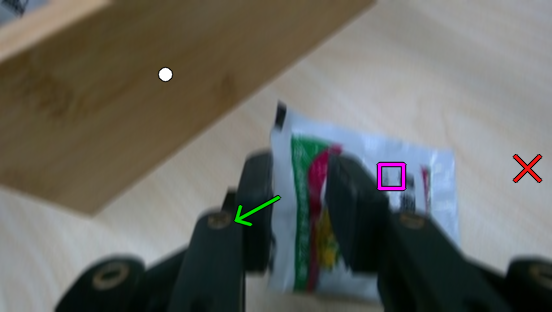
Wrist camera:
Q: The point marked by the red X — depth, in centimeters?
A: Estimated at 12.5 cm.
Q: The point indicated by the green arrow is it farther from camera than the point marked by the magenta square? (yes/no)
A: no
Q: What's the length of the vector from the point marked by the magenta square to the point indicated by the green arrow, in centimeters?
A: Around 6.2 cm, point to point.
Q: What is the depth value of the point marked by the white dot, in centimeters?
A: 10.3 cm or so.
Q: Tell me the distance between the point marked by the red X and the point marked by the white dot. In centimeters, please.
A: The distance is about 15.8 cm.
